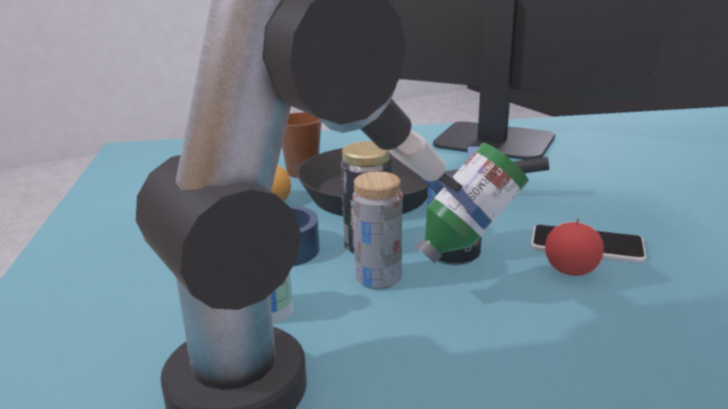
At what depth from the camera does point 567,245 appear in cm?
78.0

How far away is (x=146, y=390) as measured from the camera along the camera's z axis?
0.631 metres

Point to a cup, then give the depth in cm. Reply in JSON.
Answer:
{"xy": [301, 140], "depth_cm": 109.9}

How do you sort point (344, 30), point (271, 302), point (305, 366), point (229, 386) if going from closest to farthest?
point (344, 30)
point (229, 386)
point (305, 366)
point (271, 302)

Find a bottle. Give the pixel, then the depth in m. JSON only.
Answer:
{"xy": [486, 191], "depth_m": 0.703}

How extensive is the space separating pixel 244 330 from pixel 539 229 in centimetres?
51.1

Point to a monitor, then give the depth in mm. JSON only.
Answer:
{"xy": [529, 58], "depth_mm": 1198}

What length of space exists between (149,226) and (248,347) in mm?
139

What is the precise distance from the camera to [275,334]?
25.70 inches

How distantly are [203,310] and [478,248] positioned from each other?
0.421 m

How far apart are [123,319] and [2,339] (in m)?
0.130

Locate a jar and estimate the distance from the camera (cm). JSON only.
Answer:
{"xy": [378, 230], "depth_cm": 75.2}

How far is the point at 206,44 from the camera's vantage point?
19.61 inches

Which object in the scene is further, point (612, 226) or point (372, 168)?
point (612, 226)

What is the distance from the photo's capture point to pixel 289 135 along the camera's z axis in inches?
43.16

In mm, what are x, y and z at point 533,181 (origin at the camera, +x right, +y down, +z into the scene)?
(294, -40, 1101)

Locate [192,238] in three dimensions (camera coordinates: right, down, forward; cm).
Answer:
(-13.0, 2.6, 48.1)

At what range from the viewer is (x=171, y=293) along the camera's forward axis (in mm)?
795

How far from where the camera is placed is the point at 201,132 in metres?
0.502

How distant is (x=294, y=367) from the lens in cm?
60.5

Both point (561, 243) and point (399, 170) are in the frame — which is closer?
point (561, 243)
